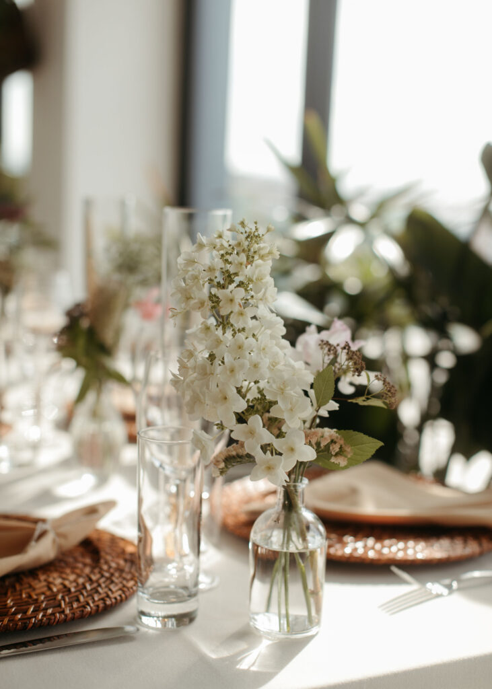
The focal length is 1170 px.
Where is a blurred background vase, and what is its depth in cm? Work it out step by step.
Location: (97, 434)
Endpoints: (96, 387), (98, 482)
Span in pixels = √((98 − 96)² + (482 − 387)²) = 95 px
True span ≈ 10.4 cm
Depth = focal length × true span ÷ span in pixels = 1170 × 10.4 ÷ 95 = 128.1 cm
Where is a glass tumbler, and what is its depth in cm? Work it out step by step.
Location: (167, 526)
Endpoints: (167, 627), (169, 426)
Span in pixels = √((169 − 167)² + (627 − 426)²) = 201 px
True span ≈ 15.2 cm
Depth = focal length × true span ÷ span in pixels = 1170 × 15.2 ÷ 201 = 88.5 cm
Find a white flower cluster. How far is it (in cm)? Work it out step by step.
Location: (241, 351)
Endpoints: (214, 235), (276, 484)
Span in pixels = √((276 − 214)² + (484 − 235)²) = 257 px
True span ≈ 18.1 cm
Depth = focal length × true span ÷ span in pixels = 1170 × 18.1 ÷ 257 = 82.4 cm
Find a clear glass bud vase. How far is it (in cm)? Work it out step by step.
Location: (287, 567)
Endpoints: (284, 637), (292, 482)
Span in pixels = √((292 − 284)² + (637 − 482)²) = 155 px
True span ≈ 11.6 cm
Depth = focal length × true span ÷ span in pixels = 1170 × 11.6 ÷ 155 = 87.6 cm
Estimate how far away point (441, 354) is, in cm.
170.1
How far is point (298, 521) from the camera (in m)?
0.87
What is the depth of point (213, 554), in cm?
102.1
